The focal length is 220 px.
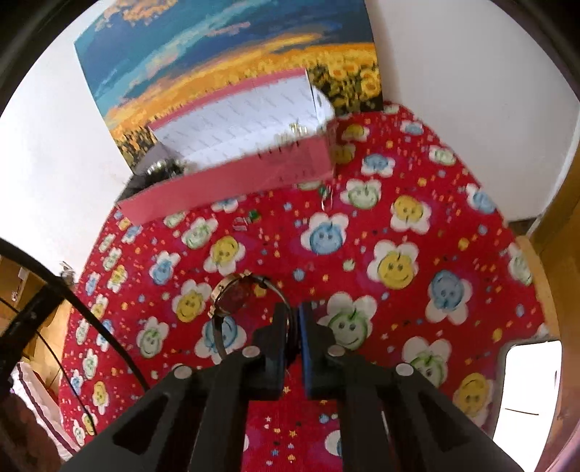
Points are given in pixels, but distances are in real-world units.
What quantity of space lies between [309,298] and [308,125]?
0.825ft

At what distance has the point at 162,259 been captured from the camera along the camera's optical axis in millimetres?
203

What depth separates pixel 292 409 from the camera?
0.346ft

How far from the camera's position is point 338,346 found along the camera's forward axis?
0.082 m

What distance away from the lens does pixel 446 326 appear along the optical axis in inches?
4.29

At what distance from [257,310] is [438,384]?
12.8cm

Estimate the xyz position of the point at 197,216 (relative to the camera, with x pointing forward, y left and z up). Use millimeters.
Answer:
(224, 102, 38)

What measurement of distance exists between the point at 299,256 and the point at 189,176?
0.433 feet

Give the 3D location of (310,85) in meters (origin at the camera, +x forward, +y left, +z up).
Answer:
(0.243, -0.026, 0.228)

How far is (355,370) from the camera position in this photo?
6.8 centimetres

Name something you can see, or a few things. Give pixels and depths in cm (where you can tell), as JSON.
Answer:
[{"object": "bangle", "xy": [232, 301]}, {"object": "red smiley tablecloth", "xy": [399, 232], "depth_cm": 15.5}]

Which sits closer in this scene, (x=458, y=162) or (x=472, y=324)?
(x=472, y=324)

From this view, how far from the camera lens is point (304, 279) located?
155mm

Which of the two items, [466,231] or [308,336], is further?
[466,231]

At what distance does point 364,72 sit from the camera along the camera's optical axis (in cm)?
23.4

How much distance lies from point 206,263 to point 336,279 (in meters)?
0.112

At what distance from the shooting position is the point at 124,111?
0.837ft

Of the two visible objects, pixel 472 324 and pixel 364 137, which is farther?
pixel 364 137
